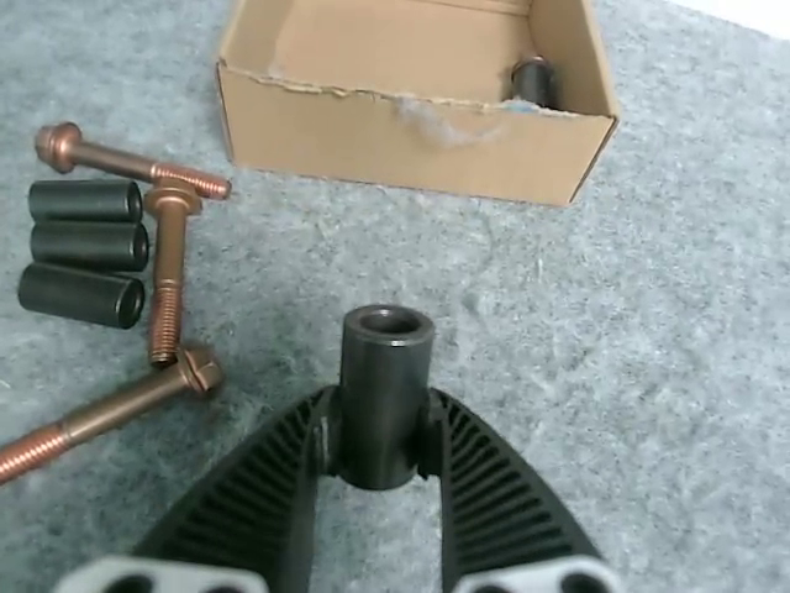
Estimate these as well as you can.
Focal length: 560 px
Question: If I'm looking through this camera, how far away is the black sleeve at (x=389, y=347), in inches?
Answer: 4.4

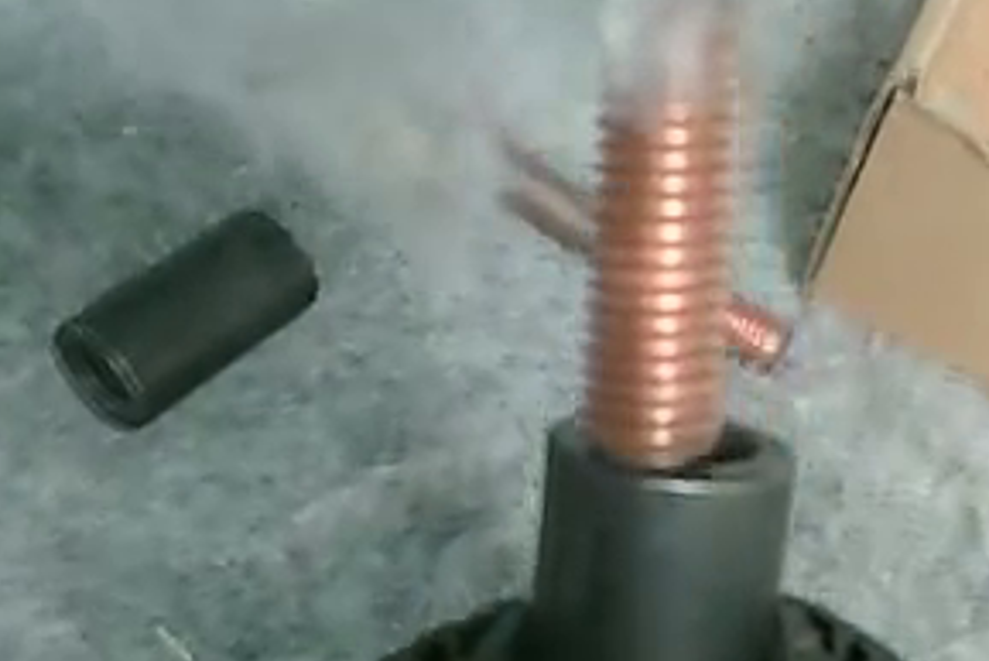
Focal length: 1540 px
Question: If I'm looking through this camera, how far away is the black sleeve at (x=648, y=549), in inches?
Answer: 4.4

